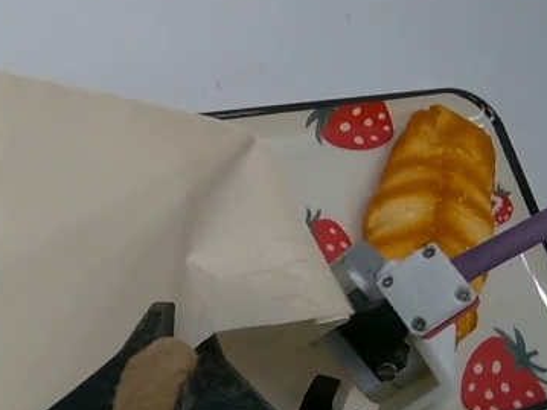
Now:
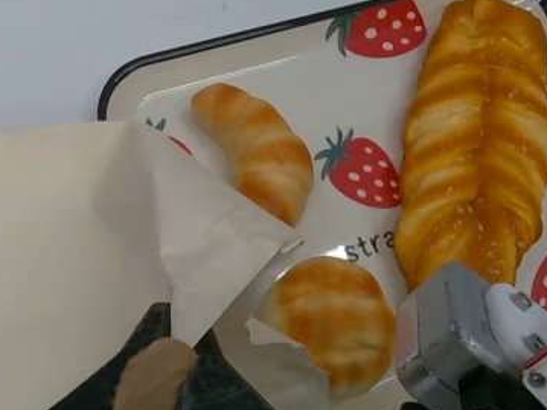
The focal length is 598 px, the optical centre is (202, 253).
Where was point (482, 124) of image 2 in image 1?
[433, 221]
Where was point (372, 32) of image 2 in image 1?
[346, 126]
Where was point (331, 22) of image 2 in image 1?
[312, 112]
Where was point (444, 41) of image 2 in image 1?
[408, 144]
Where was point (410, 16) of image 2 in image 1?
[381, 116]
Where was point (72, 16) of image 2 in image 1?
[79, 73]
